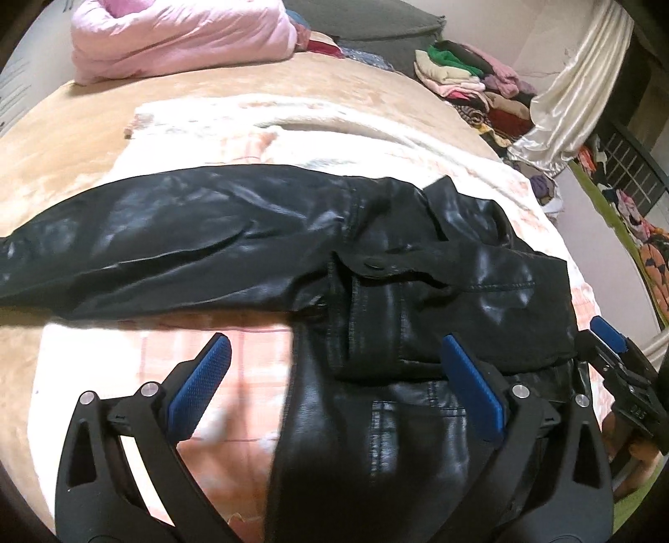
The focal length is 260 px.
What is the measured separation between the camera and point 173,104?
0.326m

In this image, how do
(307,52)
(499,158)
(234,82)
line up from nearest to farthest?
(234,82) < (499,158) < (307,52)

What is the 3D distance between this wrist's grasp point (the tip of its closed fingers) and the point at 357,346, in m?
0.040

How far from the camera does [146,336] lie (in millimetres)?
141

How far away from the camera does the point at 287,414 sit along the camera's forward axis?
13.2 cm

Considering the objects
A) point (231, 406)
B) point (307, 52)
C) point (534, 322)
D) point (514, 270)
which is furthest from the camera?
point (307, 52)

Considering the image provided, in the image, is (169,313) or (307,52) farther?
(307,52)

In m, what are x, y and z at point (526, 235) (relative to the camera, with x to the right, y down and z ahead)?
(0.397, -0.063, 0.422)

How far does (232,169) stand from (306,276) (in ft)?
0.472

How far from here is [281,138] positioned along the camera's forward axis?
0.333 metres

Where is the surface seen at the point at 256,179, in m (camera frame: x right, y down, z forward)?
(-0.076, -0.084, 0.233)

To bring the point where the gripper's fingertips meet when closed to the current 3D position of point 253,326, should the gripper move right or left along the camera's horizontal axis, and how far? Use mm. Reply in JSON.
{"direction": "left", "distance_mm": 58}

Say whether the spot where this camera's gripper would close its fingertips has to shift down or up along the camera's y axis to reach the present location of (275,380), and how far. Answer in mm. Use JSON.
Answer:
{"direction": "down", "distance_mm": 42}

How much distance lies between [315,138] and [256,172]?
6.54 inches

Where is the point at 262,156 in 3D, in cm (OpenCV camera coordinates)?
(-9.0, -13.8, 29.4)

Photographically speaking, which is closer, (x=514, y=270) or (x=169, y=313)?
(x=169, y=313)

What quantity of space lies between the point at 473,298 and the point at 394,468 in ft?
0.558

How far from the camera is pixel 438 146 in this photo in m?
0.511

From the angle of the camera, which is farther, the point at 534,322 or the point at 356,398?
the point at 534,322

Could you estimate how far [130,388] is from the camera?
4.59 inches

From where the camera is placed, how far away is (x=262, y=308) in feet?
0.547

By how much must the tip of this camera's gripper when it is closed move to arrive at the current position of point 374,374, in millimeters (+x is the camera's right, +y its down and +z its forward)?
(27, 39, 32)

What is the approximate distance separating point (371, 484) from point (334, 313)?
0.120 m

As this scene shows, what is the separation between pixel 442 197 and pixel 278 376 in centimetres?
29.8

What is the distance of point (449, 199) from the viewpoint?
0.321 m

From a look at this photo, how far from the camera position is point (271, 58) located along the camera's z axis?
678 mm

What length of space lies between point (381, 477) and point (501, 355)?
159 mm
